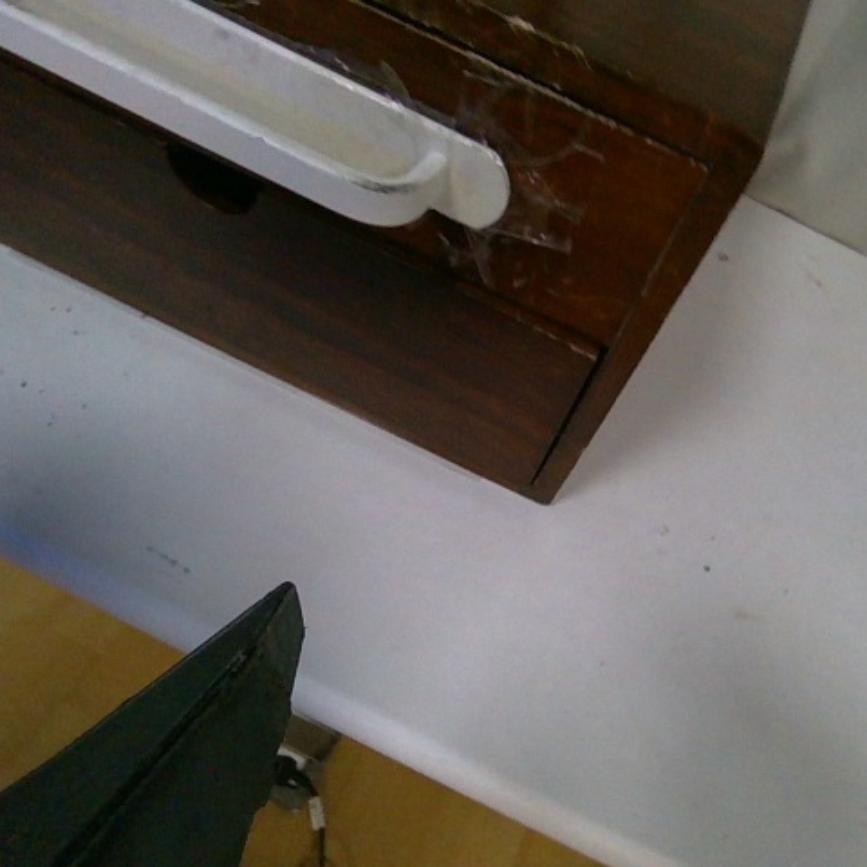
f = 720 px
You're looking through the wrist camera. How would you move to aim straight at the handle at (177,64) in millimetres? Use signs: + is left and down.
118, -61
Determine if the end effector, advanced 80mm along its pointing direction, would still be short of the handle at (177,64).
Yes
